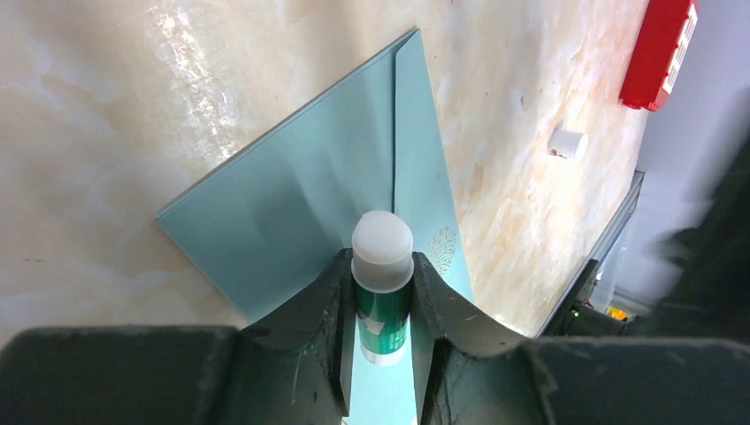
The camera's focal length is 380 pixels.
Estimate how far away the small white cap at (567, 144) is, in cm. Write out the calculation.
Physical span ≈ 2.7 cm
Edge pixels: (550, 140), (585, 148)
Span in the image = √((585 - 550)² + (148 - 140)²) = 36 px
Distance = focal length · physical span / span in the image = 380 · 2.7 / 36 = 28.5 cm
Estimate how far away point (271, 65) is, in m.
0.106
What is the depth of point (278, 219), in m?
0.124
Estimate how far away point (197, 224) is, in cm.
10.5
